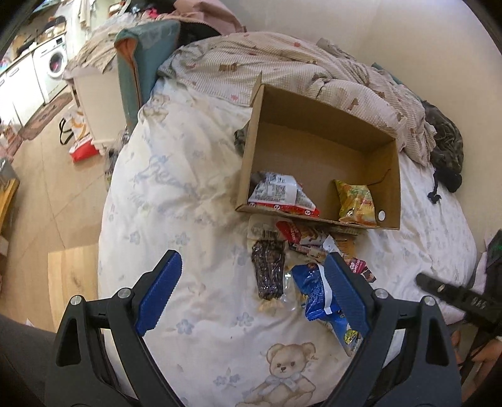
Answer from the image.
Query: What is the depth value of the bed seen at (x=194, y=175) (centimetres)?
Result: 32.4 cm
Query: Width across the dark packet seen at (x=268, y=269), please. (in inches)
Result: 1.7 in
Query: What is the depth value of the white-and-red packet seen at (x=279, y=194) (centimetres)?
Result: 25.3 cm
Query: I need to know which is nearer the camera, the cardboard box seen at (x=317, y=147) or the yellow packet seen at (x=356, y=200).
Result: The yellow packet
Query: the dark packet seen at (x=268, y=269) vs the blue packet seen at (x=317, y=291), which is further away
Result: The dark packet
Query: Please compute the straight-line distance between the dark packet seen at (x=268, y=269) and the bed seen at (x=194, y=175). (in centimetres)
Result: 19.8 cm
